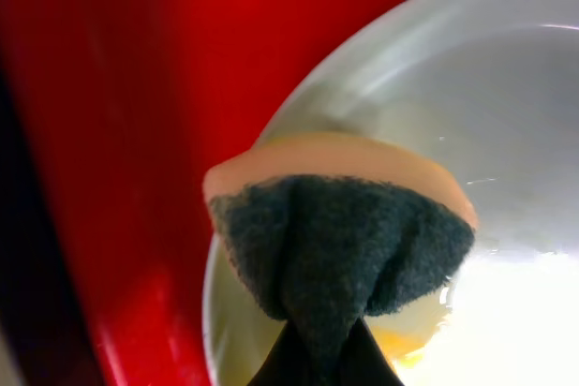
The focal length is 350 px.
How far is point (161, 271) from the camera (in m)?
0.108
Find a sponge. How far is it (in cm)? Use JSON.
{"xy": [345, 242], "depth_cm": 7.6}
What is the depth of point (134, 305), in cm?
11.0
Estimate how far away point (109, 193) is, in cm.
10.3
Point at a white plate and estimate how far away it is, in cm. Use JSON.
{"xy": [515, 86], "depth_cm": 9.5}
